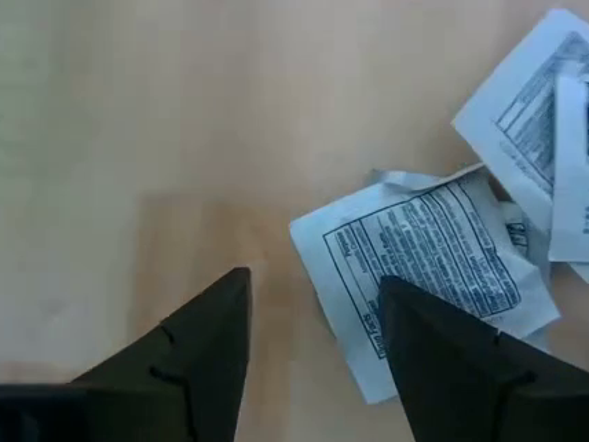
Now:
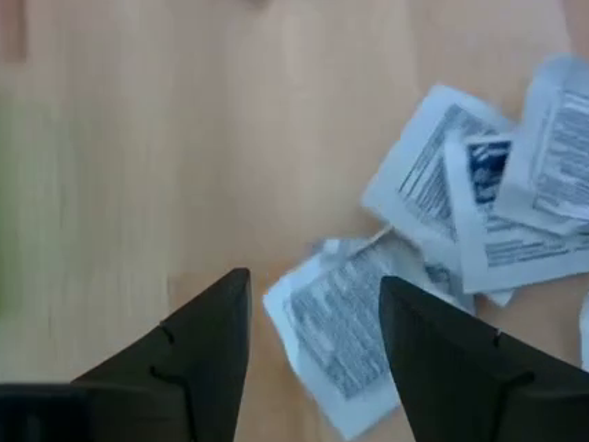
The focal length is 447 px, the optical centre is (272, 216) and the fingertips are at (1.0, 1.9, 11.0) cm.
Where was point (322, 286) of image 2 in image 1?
[378, 221]
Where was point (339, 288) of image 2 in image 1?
[399, 226]
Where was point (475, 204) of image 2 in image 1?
[585, 155]
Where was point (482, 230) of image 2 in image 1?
[586, 188]
